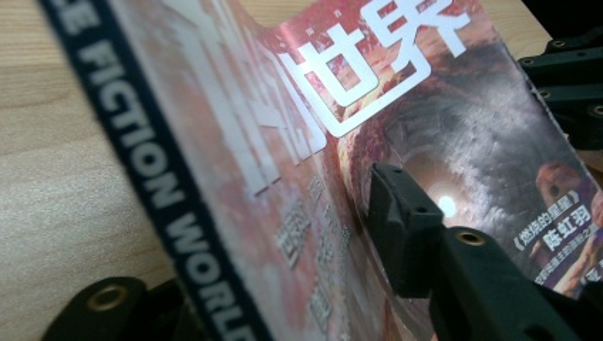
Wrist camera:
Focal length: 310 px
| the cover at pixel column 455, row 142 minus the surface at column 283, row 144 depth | 4.7 cm. |
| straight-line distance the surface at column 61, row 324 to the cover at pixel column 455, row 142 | 12.3 cm. |
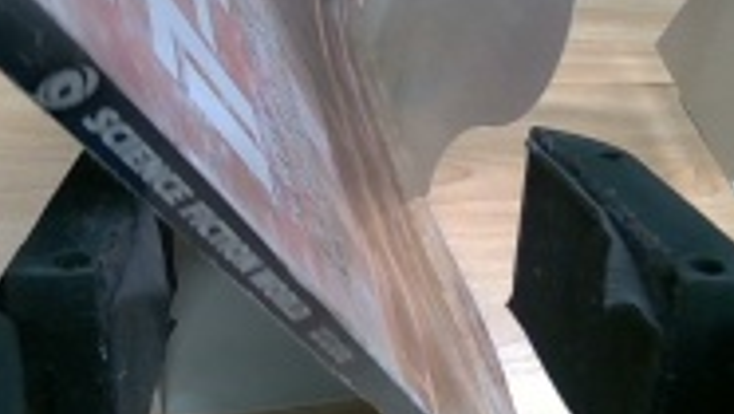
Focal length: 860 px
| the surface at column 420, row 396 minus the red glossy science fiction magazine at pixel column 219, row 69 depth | 4.4 cm. |
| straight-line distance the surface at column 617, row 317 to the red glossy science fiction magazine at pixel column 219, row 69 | 5.2 cm. |
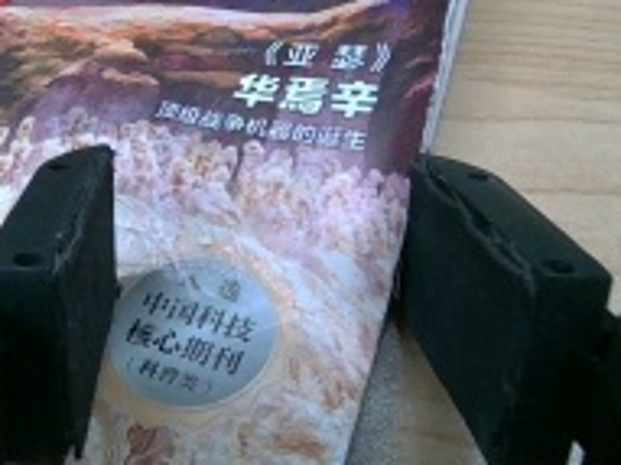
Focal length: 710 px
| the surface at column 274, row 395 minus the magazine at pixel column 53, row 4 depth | -4.8 cm. |
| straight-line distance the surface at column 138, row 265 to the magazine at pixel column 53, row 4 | 7.0 cm. |
